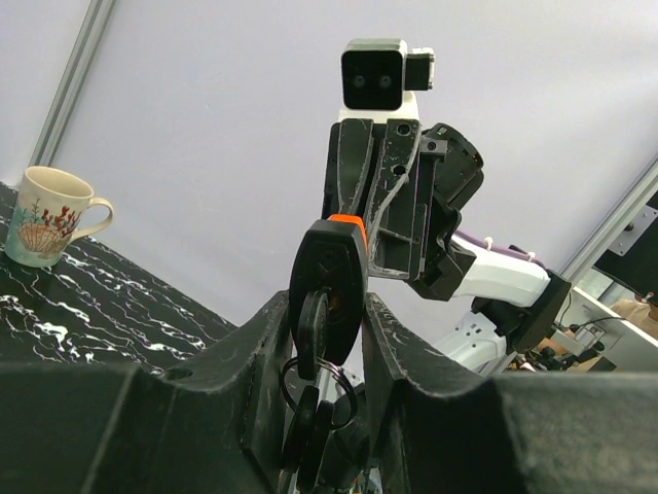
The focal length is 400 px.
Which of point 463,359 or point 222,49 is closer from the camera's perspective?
point 463,359

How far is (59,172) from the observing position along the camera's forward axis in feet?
2.076

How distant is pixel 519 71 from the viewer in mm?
711

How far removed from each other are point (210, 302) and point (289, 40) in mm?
534

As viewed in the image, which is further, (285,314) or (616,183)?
(616,183)

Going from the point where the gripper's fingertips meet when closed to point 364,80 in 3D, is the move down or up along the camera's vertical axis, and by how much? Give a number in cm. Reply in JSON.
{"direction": "up", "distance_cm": 13.4}

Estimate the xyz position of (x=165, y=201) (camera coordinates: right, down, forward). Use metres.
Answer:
(-0.343, -0.103, 0.829)

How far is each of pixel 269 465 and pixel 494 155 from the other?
77.0 cm

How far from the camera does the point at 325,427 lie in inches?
4.32

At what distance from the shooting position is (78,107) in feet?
2.634

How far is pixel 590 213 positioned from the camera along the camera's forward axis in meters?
0.757

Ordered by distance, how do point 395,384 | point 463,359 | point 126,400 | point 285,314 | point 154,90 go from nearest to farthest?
point 126,400 < point 395,384 < point 285,314 < point 463,359 < point 154,90

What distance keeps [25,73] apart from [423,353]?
891 mm

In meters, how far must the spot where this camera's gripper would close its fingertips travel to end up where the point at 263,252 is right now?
0.698

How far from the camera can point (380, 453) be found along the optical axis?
80 millimetres

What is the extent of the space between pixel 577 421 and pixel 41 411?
4.3 centimetres

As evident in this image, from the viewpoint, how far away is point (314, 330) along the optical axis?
0.382ft

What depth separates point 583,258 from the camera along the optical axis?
2.498 ft

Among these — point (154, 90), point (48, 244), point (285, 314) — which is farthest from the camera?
point (154, 90)

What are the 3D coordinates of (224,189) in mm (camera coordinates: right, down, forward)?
(-214, -123, 812)

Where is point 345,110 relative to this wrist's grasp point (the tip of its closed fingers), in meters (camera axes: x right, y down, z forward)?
(0.013, -0.120, 0.139)

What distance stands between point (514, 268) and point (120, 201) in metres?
0.765

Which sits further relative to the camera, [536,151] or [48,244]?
[536,151]

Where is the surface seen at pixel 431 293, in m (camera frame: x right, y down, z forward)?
(0.095, 0.040, 0.378)

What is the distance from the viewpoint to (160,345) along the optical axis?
24.91 inches

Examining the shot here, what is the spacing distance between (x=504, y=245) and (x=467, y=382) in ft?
2.586

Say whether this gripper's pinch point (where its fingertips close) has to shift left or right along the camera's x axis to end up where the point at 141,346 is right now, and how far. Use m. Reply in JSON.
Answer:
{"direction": "left", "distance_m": 0.286}
